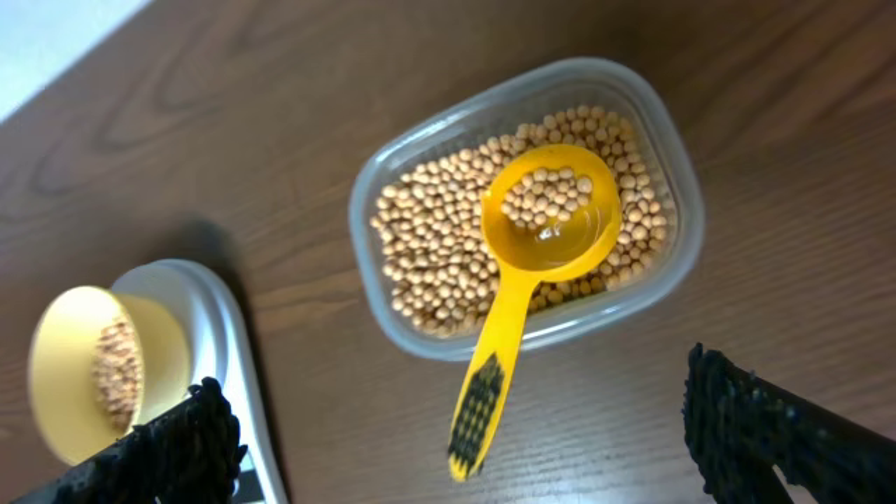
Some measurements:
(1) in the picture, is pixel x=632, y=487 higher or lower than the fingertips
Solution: lower
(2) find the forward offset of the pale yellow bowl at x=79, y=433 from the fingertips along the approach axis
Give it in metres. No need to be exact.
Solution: 0.16 m
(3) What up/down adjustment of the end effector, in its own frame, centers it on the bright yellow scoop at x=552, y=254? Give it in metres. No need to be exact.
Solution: down: 0.02 m
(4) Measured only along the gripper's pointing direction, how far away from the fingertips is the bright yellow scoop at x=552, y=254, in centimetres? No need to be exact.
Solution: 13 cm
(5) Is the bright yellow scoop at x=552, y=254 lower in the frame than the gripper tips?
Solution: no
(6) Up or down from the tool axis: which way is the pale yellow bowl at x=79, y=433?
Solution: down
